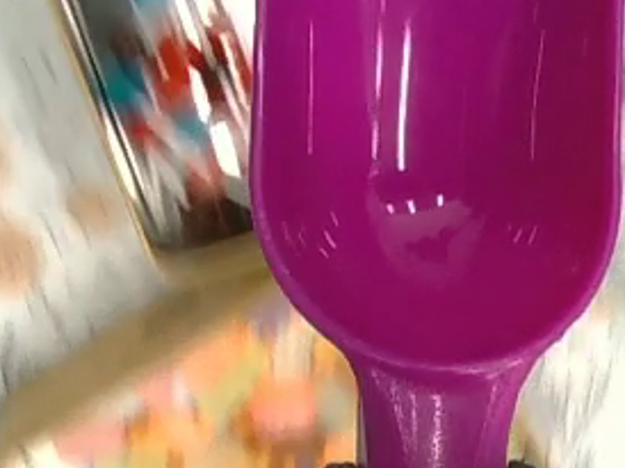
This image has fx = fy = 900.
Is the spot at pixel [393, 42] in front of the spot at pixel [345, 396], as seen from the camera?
yes
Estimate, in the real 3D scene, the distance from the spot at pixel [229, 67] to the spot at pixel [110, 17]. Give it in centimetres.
4.0 cm
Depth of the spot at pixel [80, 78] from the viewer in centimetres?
33.4 cm
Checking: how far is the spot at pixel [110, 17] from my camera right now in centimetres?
31.6 cm
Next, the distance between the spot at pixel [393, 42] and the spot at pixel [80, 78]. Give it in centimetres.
21.5 cm
